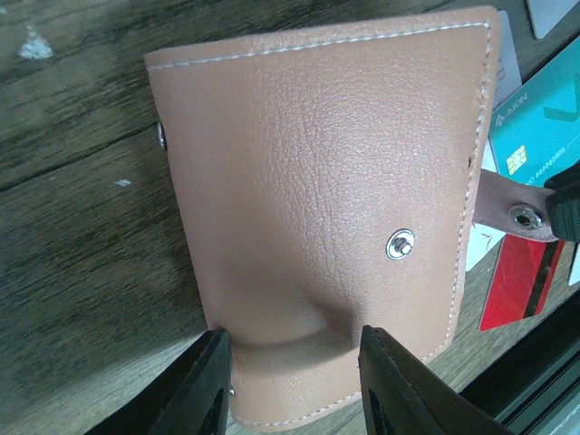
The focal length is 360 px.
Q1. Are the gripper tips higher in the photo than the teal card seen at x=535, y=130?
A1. no

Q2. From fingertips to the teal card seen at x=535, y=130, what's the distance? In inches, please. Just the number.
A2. 5

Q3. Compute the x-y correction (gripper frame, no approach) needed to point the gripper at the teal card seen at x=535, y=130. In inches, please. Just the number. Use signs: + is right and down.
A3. (4, -2)

